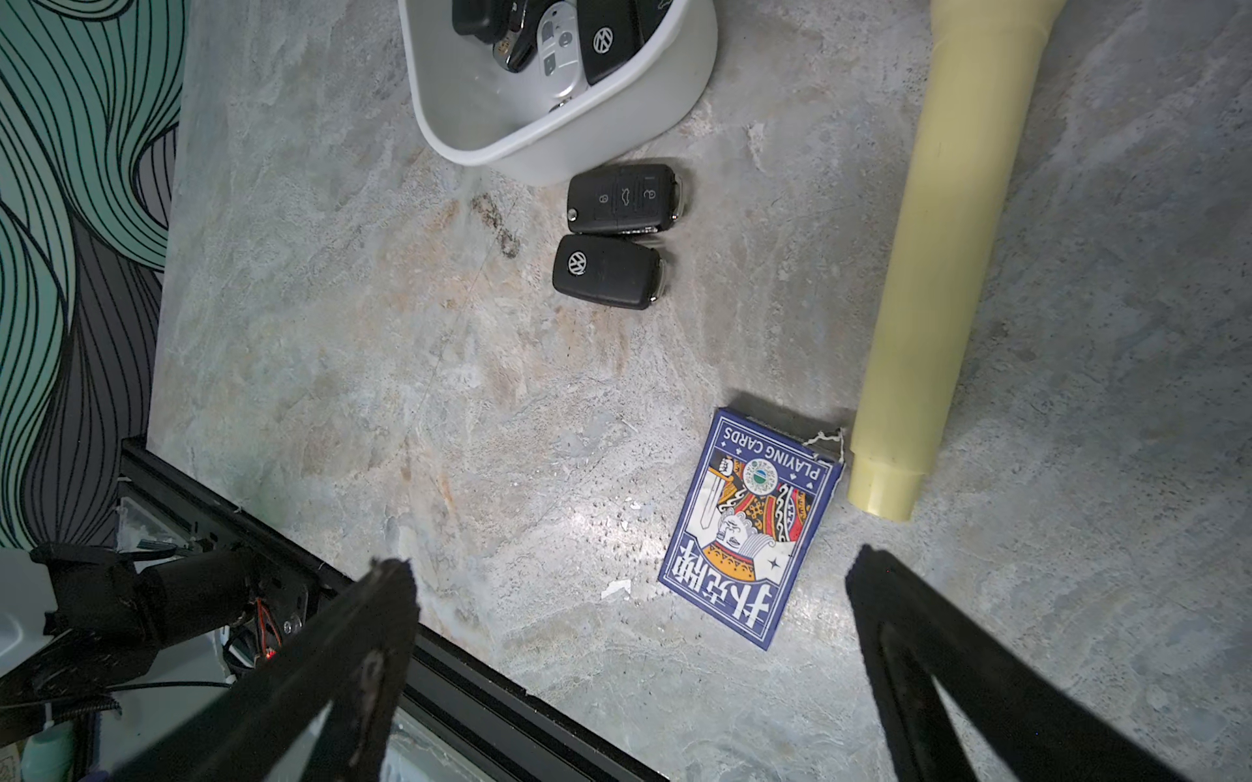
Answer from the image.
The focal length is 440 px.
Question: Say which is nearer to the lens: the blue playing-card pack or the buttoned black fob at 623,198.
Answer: The blue playing-card pack.

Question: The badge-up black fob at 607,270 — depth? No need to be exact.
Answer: Roughly 10 in.

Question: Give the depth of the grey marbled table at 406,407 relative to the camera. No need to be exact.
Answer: Roughly 13 in.

